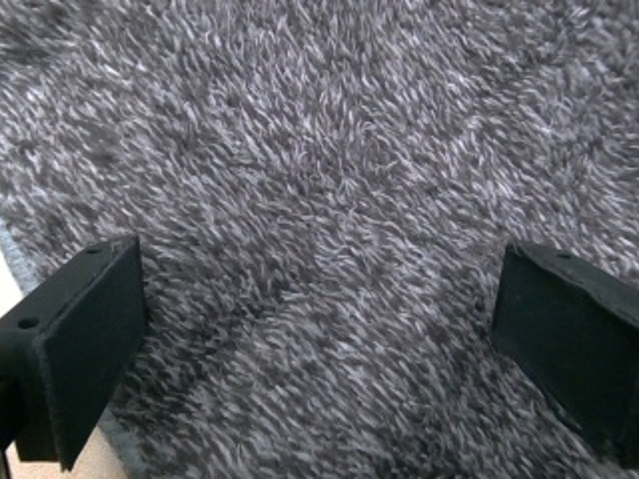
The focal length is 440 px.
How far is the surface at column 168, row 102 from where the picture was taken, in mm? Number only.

120

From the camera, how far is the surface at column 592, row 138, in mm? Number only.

126

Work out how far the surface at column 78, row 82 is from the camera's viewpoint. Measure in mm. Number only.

121

